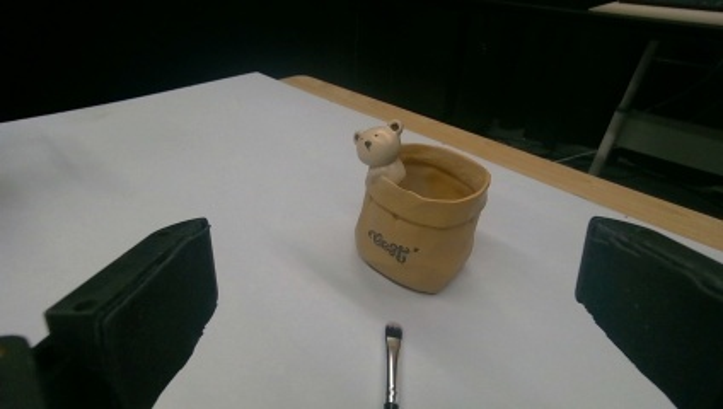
does point (x=292, y=84) sit further than 1 m away from the lens
Write 1 for yes and 0 for no.
=> 0
Which is farther from the spot the photo was taken from, point (x=423, y=222) or point (x=104, y=229)?
=> Point (x=104, y=229) is farther.
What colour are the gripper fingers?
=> Black
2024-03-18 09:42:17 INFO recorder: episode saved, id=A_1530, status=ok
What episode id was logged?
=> The logged episode id is A_1530.
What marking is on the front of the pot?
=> It has dark, stylised lettering on its front.
I want the one farther from the camera, the pot near (x=420, y=220) or point (x=480, y=69).
=> Point (x=480, y=69) is the farther one.
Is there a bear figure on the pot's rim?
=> Yes, there is.
